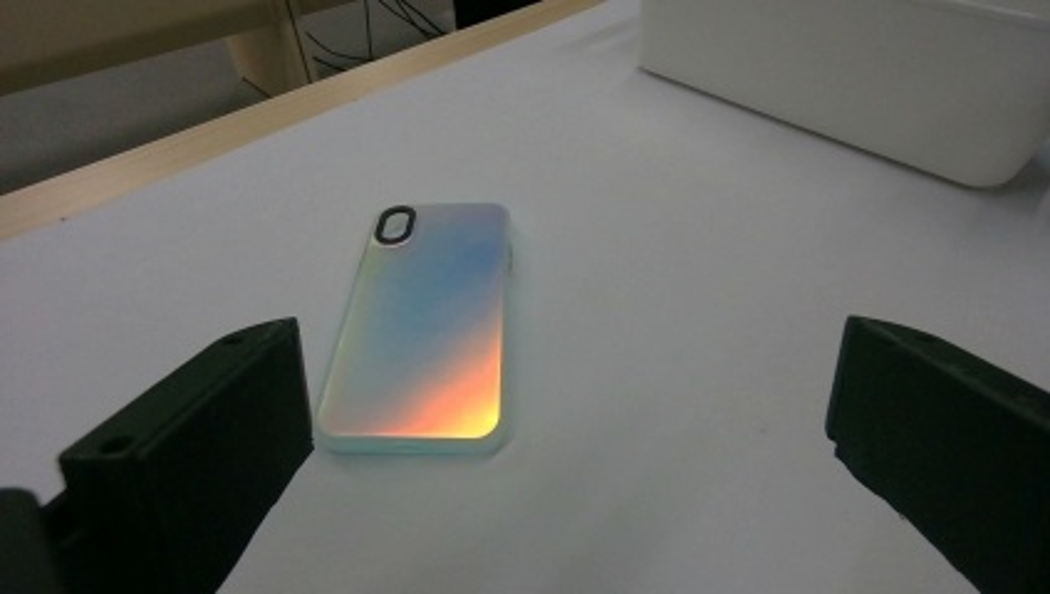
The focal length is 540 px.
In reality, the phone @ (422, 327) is 0.074 m wide.
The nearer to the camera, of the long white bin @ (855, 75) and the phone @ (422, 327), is the phone.
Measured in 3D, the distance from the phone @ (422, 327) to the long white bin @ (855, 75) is 0.299 m.
